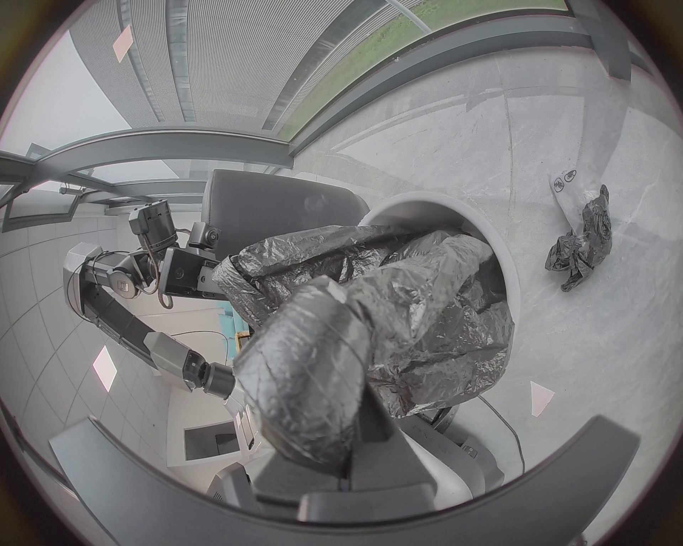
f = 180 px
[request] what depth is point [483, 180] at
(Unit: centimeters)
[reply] 27.1 centimeters
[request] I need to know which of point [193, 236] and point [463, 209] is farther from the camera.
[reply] point [193, 236]
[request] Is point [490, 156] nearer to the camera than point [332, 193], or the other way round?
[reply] point [490, 156]
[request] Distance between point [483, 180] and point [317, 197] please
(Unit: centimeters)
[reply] 36.5 centimeters
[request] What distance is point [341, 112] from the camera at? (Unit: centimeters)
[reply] 54.8 centimeters
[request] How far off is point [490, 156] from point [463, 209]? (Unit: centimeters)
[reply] 27.1 centimeters
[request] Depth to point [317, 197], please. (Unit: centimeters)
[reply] 42.9 centimeters
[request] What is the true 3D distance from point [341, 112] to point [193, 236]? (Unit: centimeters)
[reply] 68.5 centimeters
